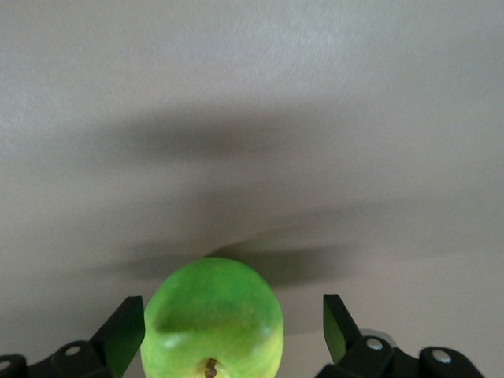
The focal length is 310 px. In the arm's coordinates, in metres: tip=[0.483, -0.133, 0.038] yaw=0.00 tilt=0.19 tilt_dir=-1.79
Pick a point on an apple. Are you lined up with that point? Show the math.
Apple: at (214, 319)
Spot straight below the gripper: (233, 301)
Gap right in the image ~ -0.010 m
Gap up in the image ~ -0.005 m
Image right, in the arm's axes = (cos(yaw), sin(yaw)) = (cos(0.00), sin(0.00)) = (1.000, 0.000)
Image up, in the arm's axes = (-sin(yaw), cos(yaw)) = (0.000, 1.000)
Move = gap right * image right + gap up * image up = -0.010 * (1.000, 0.000) + (-0.005) * (0.000, 1.000) = (-0.010, -0.005) m
Goal = tip + move = (0.483, -0.133) + (-0.010, -0.005) = (0.473, -0.138) m
Length of the move = sqrt((-0.010)**2 + (-0.005)**2) = 0.011 m
Lined up (within 0.02 m)? 0.011 < 0.02, so yes
